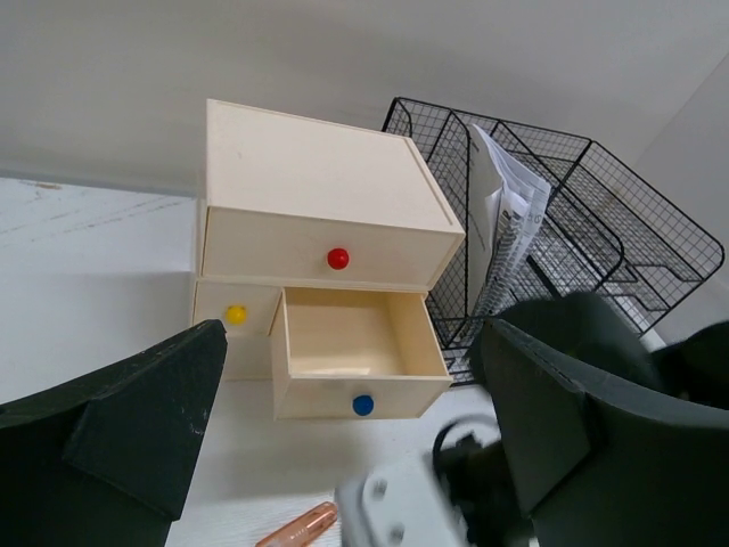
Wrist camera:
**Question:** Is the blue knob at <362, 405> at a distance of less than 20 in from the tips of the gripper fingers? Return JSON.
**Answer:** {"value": true}

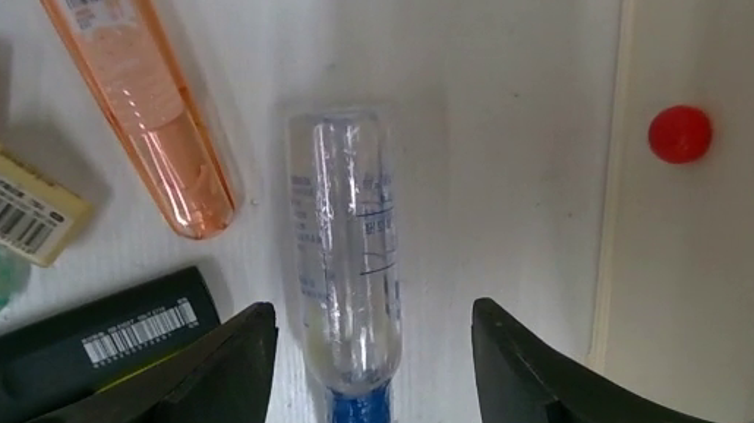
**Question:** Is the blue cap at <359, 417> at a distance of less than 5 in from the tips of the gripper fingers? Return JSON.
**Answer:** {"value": true}

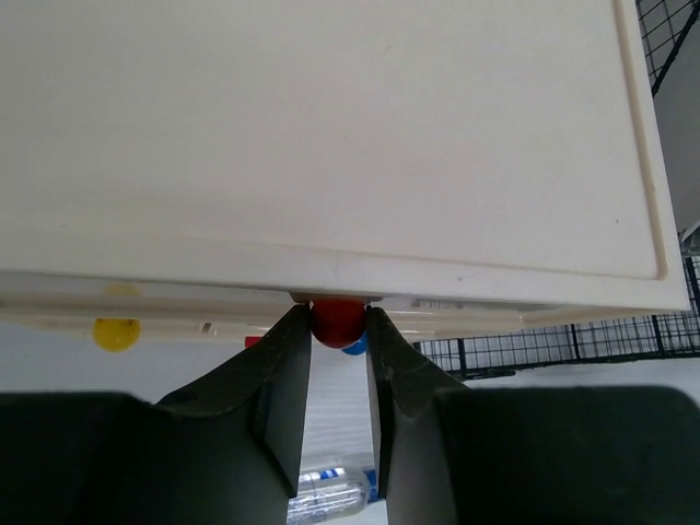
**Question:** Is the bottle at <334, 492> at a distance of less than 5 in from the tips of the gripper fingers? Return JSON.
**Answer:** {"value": false}

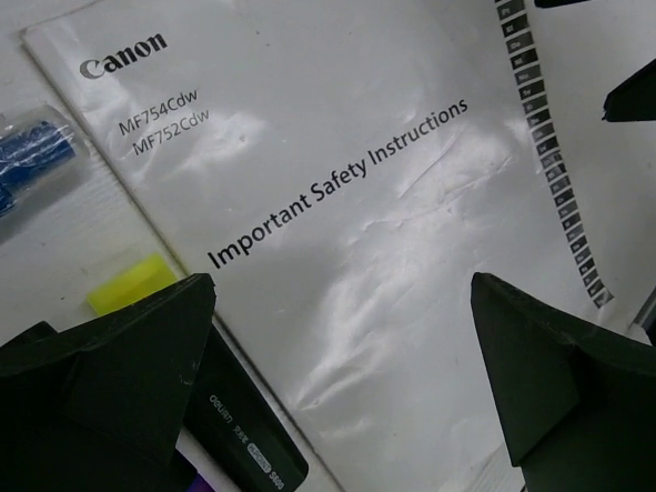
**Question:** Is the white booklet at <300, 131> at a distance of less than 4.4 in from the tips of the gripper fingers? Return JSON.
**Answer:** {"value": true}

